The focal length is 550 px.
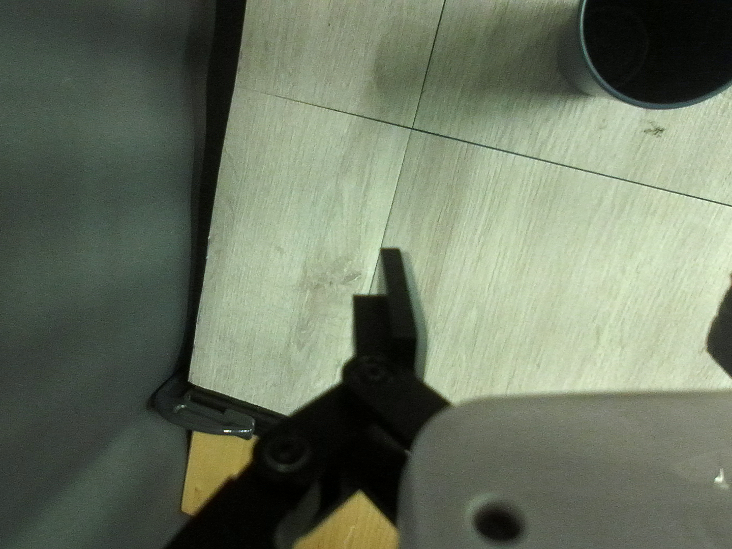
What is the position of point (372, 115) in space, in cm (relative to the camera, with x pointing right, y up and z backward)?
(0.5, 13.0, -44.8)

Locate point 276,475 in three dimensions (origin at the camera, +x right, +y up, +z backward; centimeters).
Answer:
(-1.5, -3.4, -9.1)

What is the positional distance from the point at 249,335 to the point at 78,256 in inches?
7.14

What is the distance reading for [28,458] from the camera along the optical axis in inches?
14.69

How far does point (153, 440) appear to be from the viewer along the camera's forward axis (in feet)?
1.71

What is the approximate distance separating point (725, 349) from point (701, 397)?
8.2cm

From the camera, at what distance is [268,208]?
19.04 inches

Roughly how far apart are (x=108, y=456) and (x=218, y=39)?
1.204 ft

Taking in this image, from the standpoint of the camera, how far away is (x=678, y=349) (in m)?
0.45

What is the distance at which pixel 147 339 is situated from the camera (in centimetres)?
47.9

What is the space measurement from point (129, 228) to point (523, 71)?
328 millimetres

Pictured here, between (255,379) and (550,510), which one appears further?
(255,379)

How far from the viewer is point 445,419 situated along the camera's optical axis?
80mm

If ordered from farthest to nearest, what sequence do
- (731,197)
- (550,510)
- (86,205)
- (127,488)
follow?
(127,488) → (731,197) → (86,205) → (550,510)

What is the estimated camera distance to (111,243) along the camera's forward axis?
0.41m

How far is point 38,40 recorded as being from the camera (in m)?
0.32

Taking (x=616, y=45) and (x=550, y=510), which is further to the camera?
(x=616, y=45)
